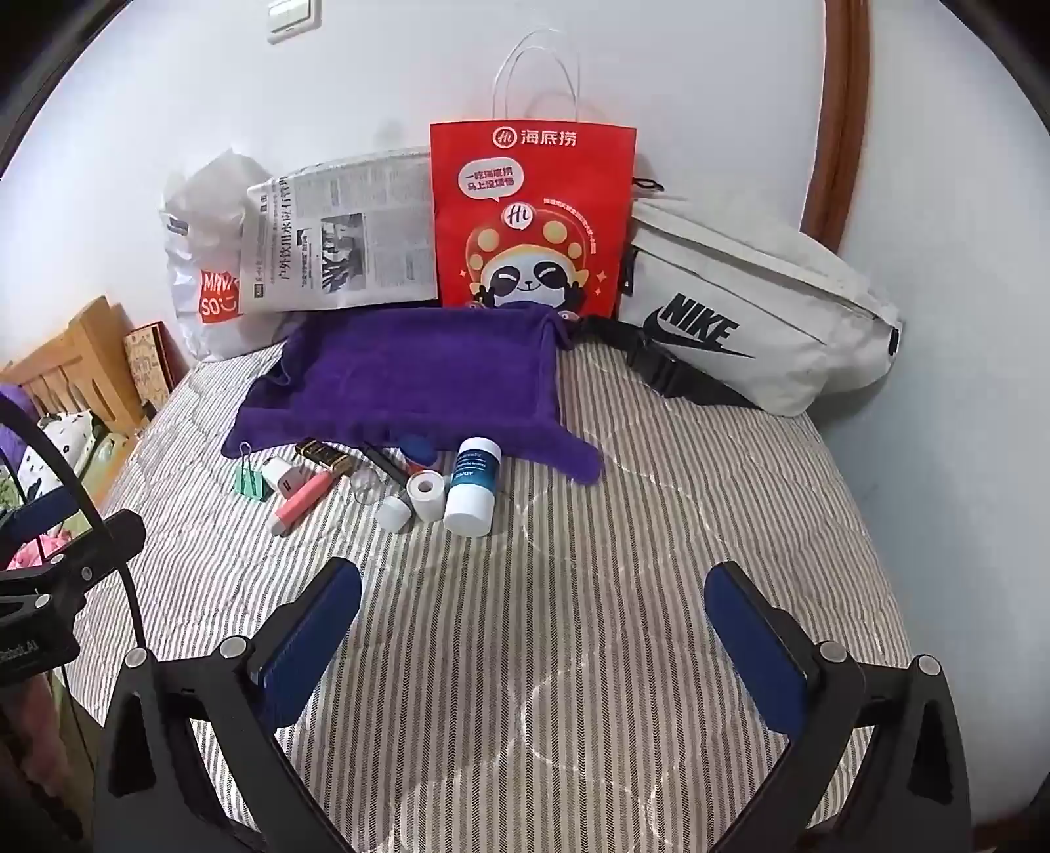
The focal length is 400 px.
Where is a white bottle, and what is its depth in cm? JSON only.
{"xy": [472, 493], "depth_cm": 28.9}
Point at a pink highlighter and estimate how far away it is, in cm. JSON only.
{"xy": [333, 463], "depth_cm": 32.0}
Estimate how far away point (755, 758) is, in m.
0.173
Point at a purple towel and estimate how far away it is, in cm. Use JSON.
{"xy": [377, 377], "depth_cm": 42.9}
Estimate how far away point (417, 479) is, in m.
0.302
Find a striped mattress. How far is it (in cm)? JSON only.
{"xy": [533, 685], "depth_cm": 22.2}
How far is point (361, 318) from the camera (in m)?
0.477
